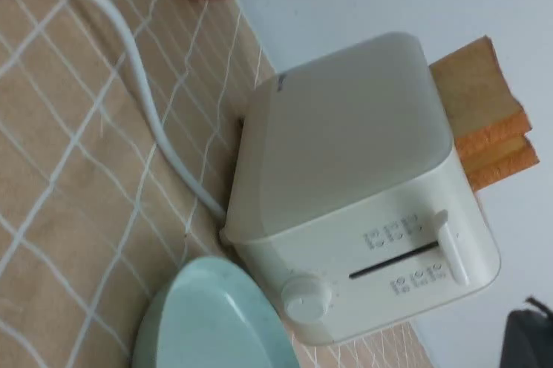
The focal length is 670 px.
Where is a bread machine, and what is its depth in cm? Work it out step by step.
Pixel: (354, 188)
Edge pixels: (223, 241), (457, 153)
Apparent size = √((457 - 223)² + (241 - 153)²) = 250 px
Real size ≈ 15.9 cm
Depth = focal length · real size / apparent size = 670 · 15.9 / 250 = 42.6 cm
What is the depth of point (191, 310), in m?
0.380
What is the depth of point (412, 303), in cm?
43.7
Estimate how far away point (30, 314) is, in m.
0.264
